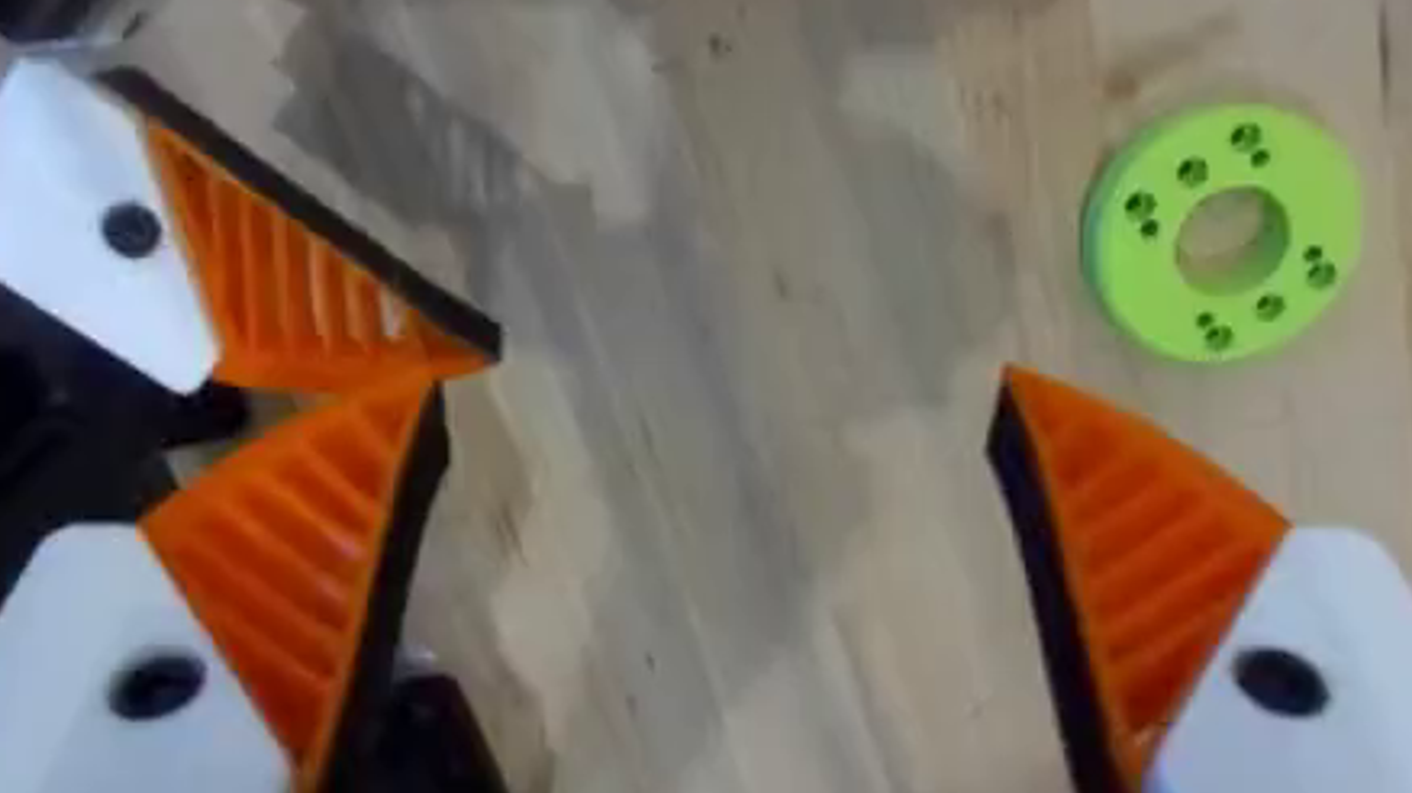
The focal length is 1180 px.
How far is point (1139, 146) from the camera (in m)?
0.38
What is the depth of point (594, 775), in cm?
49.3
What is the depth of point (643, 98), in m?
0.39
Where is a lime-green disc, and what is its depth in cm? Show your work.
Position in the image: (1245, 153)
Opposite edges: (1084, 232), (1358, 232)
Size in pixels = 1358 - 1084 = 274 px
Physical size: about 8.9 cm
Distance from the camera = focal length * physical size / size in pixels = 1180 * 8.9 / 274 = 38.3 cm
